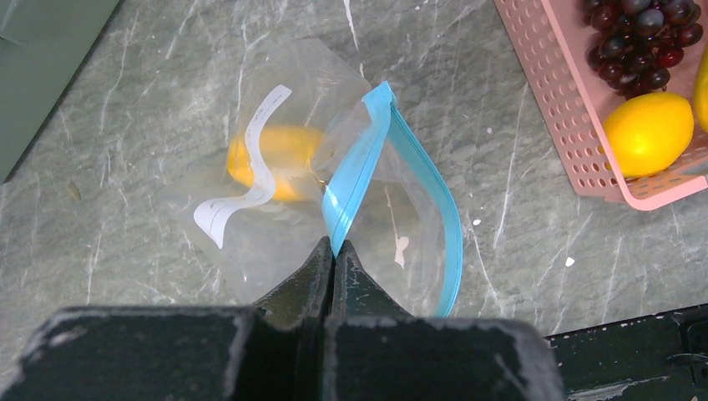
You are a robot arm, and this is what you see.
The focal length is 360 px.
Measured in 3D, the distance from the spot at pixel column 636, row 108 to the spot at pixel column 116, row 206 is 512 millimetres.
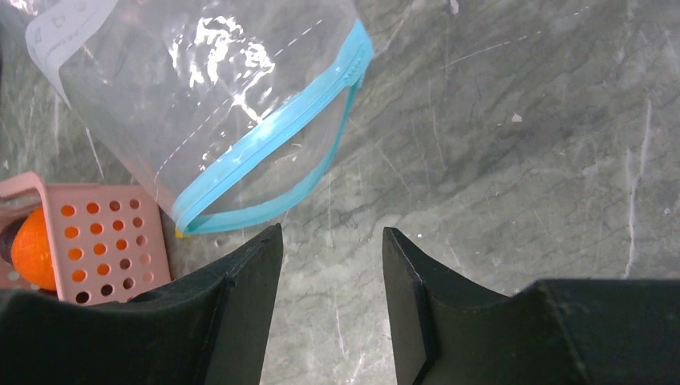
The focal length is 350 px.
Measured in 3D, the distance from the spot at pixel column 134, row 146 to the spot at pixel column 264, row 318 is 107 millimetres.
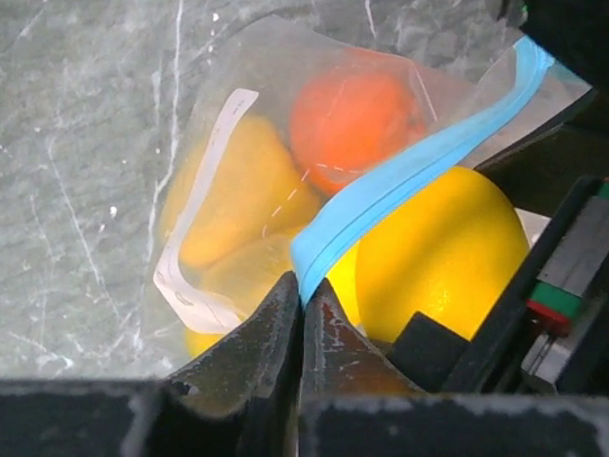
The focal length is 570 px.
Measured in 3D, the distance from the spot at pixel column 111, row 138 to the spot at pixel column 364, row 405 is 372 millimetres.
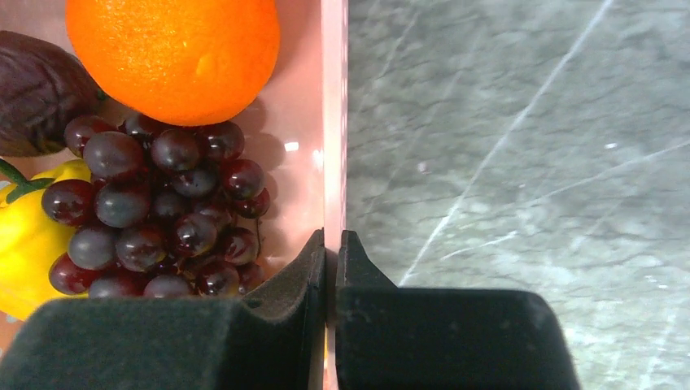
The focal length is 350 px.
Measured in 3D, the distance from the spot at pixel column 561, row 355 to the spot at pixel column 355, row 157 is 171 millimetres.
